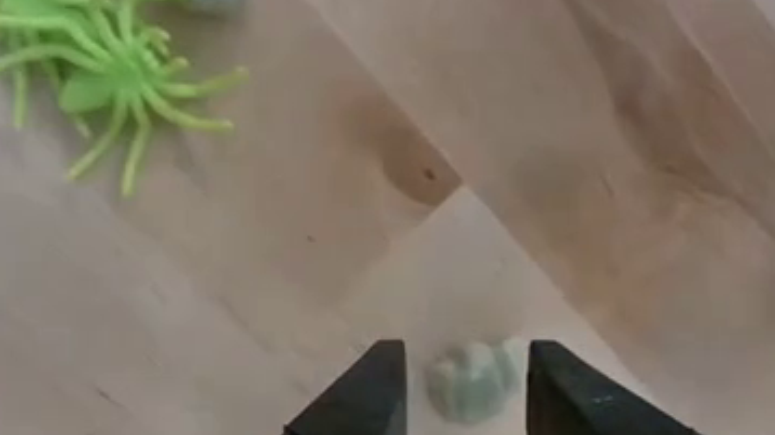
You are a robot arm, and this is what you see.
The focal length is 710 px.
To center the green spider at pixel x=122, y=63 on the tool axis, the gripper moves 0.052 m left and 0.047 m up.
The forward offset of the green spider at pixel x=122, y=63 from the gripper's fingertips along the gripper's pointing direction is 0.009 m.
